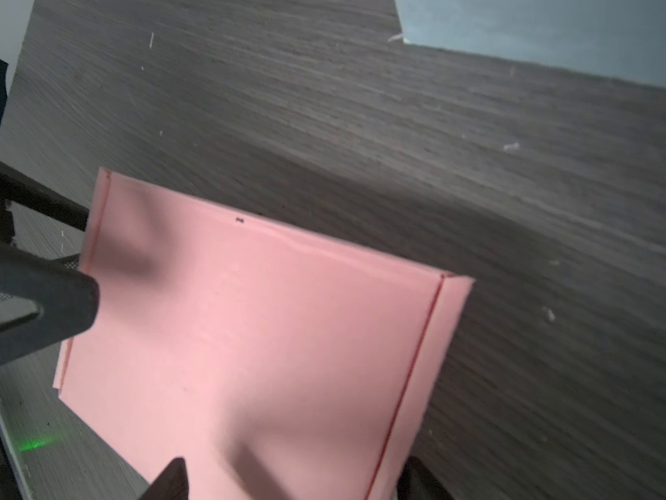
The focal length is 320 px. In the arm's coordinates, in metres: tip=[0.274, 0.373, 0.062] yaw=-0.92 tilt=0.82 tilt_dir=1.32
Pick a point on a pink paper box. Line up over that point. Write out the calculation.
Pink paper box: at (259, 356)
Going straight down, the gripper lands at: (292, 472)
Offset right in the image ≈ -0.011 m
Offset up in the image ≈ 0.032 m
Image right, in the arm's axes = (cos(yaw), sin(yaw)) = (cos(-0.92), sin(-0.92)) = (0.606, -0.796)
Image up, in the arm's axes = (-sin(yaw), cos(yaw)) = (0.796, 0.606)
Move = offset right × image right + offset up × image up = -0.011 × (0.606, -0.796) + 0.032 × (0.796, 0.606) = (0.019, 0.028) m
New position = tip + move = (0.274, 0.373) + (0.019, 0.028) = (0.293, 0.401) m
Length of the move = √(0.019² + 0.028²) = 0.034 m
Already lined up (within 0.02 m)? 0.034 ≥ 0.02, so no
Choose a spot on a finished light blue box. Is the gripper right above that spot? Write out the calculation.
Finished light blue box: at (593, 45)
Going straight down, the gripper lands at: (292, 472)
Offset right in the image ≈ 0.083 m
Offset up in the image ≈ 0.113 m
Image right, in the arm's axes = (cos(yaw), sin(yaw)) = (cos(-0.92), sin(-0.92)) = (0.606, -0.796)
Image up, in the arm's axes = (-sin(yaw), cos(yaw)) = (0.796, 0.606)
Move = offset right × image right + offset up × image up = 0.083 × (0.606, -0.796) + 0.113 × (0.796, 0.606) = (0.140, 0.002) m
New position = tip + move = (0.274, 0.373) + (0.140, 0.002) = (0.414, 0.375) m
Length of the move = √(0.140² + 0.002²) = 0.140 m
Lined up (within 0.02 m)? 0.140 ≥ 0.02, so no
